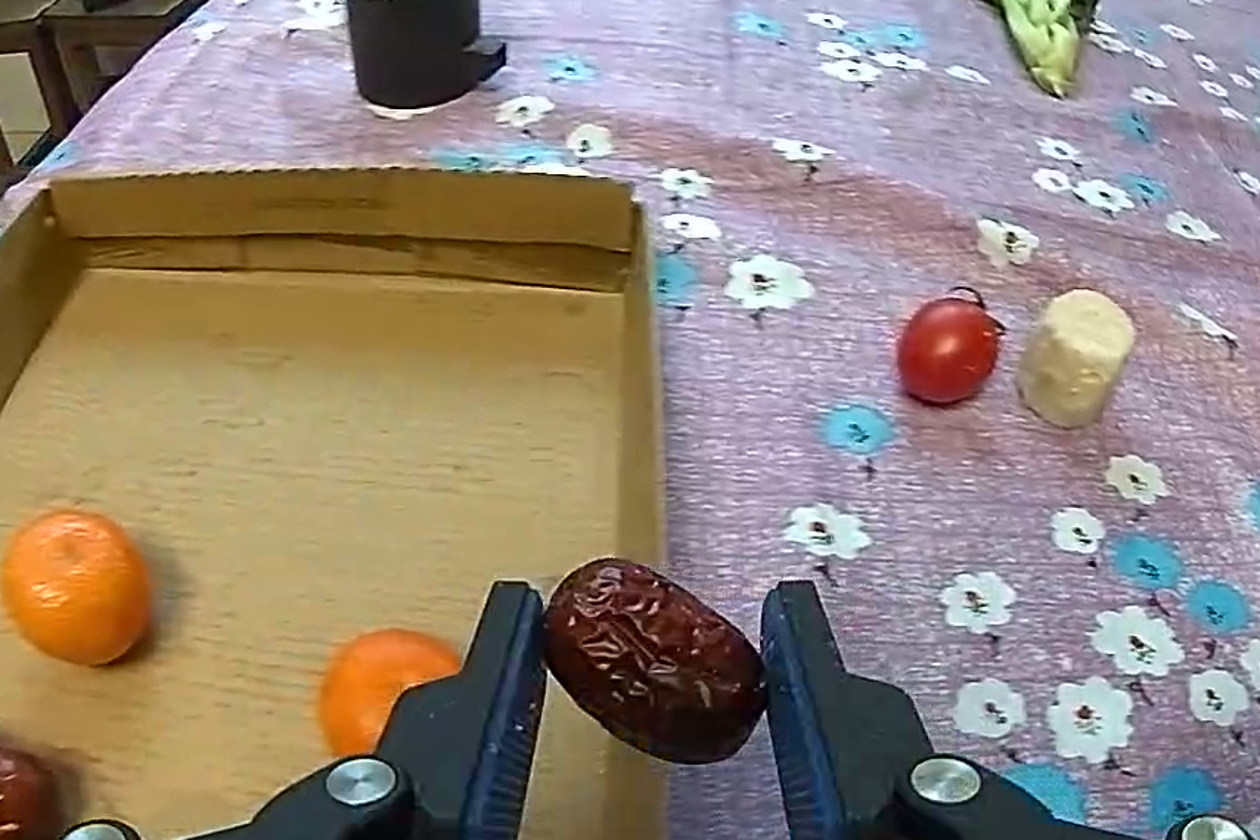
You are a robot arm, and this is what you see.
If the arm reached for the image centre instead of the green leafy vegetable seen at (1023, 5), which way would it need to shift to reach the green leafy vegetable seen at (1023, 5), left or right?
right
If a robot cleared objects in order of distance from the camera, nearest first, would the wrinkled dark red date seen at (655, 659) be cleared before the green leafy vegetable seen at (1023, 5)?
yes
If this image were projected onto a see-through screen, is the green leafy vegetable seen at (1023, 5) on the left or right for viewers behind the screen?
left
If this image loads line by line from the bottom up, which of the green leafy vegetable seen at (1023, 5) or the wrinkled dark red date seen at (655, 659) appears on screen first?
the wrinkled dark red date
